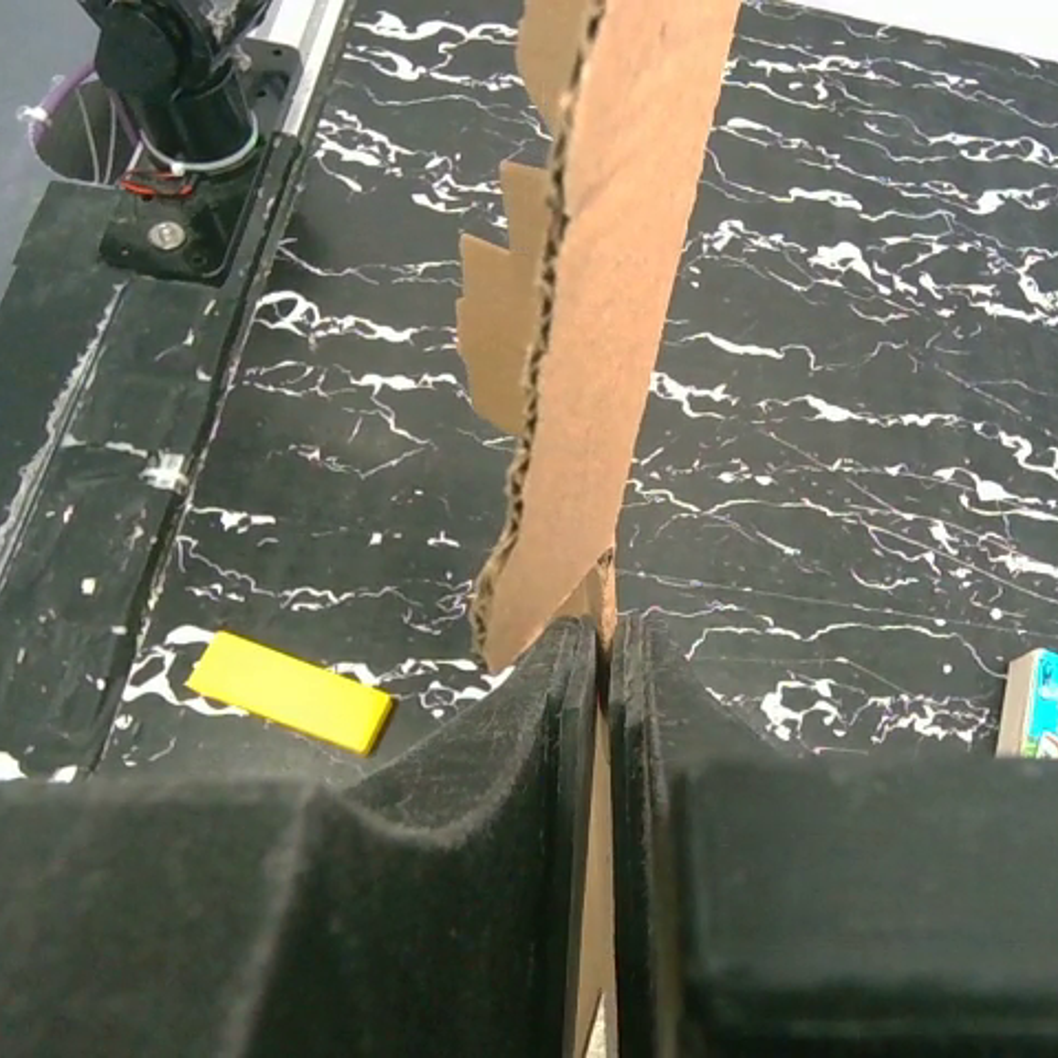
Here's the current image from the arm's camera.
- width (the yellow block) (inches): 1.1
- the yellow block max extent (inches): 3.5
